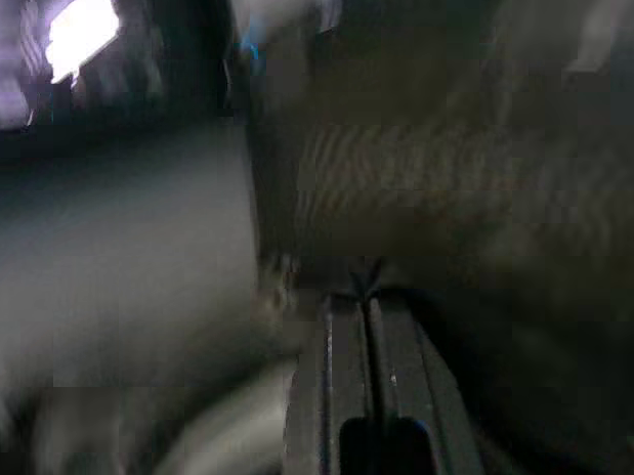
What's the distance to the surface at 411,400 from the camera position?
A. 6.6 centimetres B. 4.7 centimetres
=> A
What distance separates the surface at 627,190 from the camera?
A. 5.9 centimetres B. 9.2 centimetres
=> B
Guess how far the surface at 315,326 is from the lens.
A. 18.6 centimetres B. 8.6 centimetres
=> B
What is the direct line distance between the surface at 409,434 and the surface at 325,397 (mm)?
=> 14 millimetres
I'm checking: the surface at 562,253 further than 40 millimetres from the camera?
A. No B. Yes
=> B
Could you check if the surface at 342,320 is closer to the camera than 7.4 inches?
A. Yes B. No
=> A
